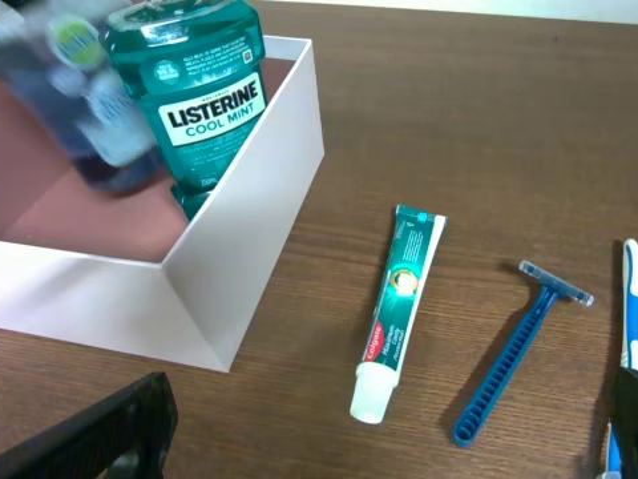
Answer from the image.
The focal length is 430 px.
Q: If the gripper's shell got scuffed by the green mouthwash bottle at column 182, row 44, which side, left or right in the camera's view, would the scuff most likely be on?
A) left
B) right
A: A)
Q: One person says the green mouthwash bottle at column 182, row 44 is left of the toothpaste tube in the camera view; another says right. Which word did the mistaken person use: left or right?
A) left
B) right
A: B)
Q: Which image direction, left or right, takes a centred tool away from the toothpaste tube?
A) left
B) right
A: A)
